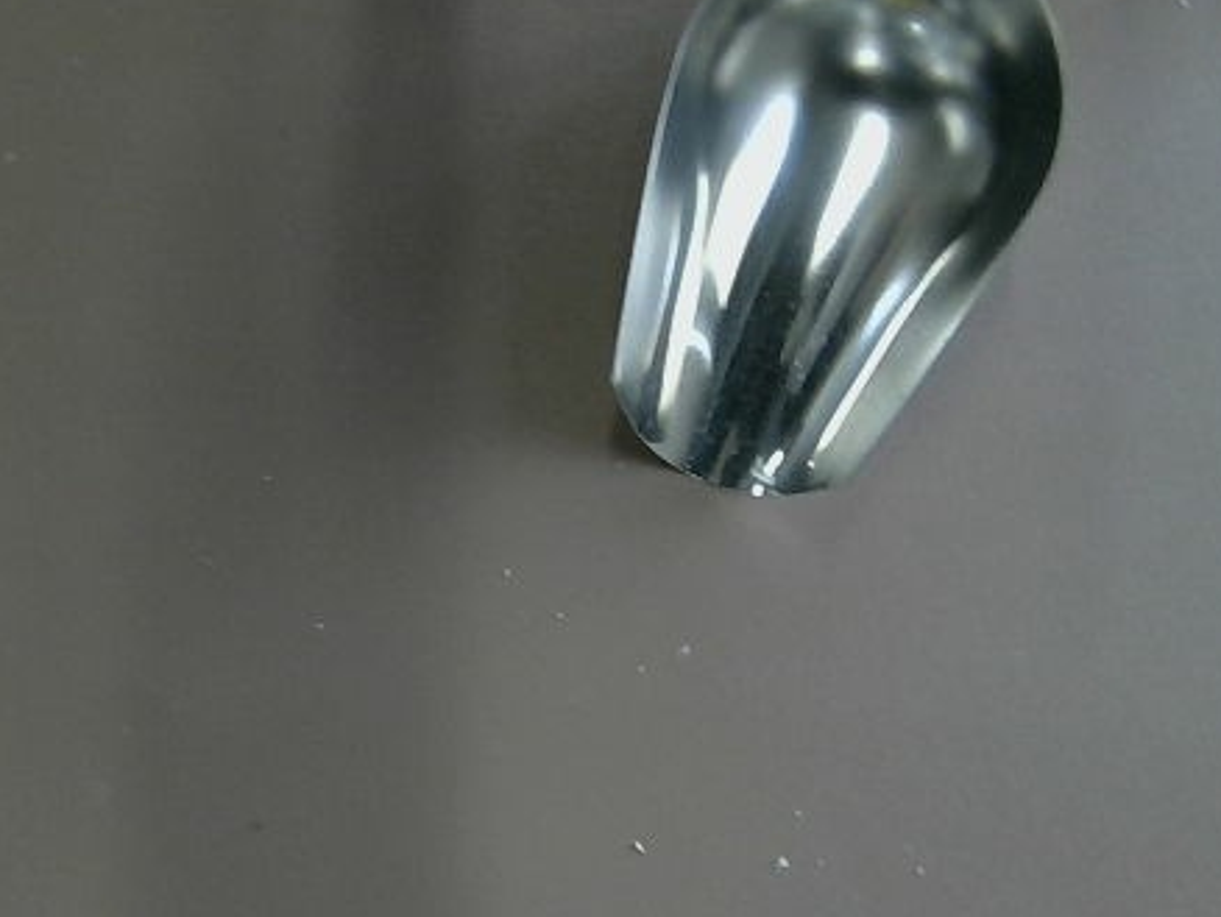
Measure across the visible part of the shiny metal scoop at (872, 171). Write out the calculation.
True size ≈ 9.5 cm
Edge pixels: (660, 126), (1031, 205)
Size in pixels = sqrt((1031 - 660)^2 + (205 - 126)^2) = 379 px
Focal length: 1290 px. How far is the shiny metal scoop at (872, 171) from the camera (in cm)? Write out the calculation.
Depth = focal length * true size / size in pixels = 1290 * 9.5 / 379 = 32.3 cm
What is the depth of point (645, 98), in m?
0.361
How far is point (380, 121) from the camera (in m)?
0.362
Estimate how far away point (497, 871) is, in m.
0.357
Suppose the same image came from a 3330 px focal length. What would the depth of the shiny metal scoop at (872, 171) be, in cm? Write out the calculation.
Depth = focal length * true size / size in pixels = 3330 * 9.5 / 379 = 83.5 cm
